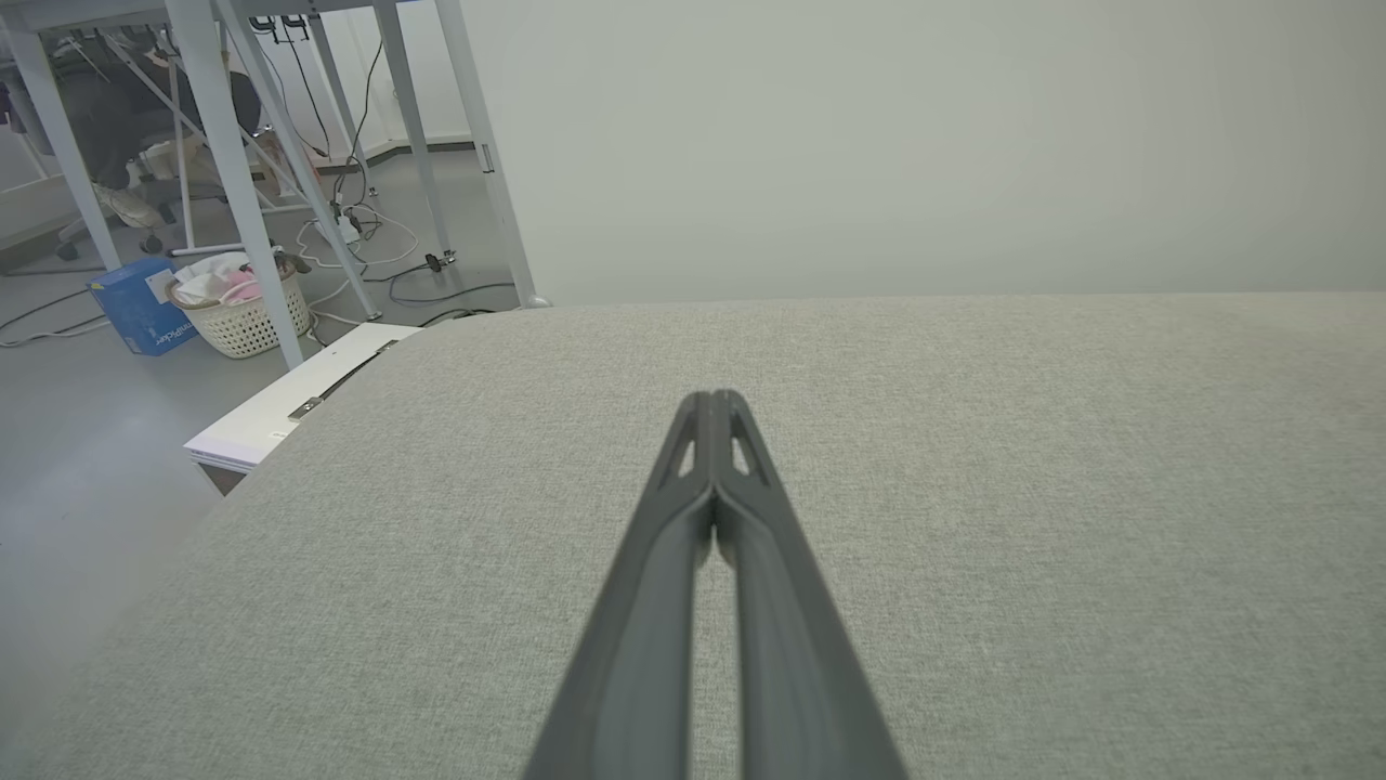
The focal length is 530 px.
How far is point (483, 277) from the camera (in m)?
1.466
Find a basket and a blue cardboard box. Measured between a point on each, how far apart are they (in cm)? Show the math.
Basket: pixel (233, 326), depth ~ 114.2 cm
Blue cardboard box: pixel (152, 323), depth ~ 122.4 cm
Gap in the image plane ~ 29.1 cm
Depth gap = 122.4 - 114.2 = 8.2 cm
Total distance = sqrt(gap in the image plane**2 + depth gap**2) = sqrt(29.1**2 + 8.2**2) = 30.2 cm
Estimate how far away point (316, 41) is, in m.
1.911
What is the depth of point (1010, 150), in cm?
56.1
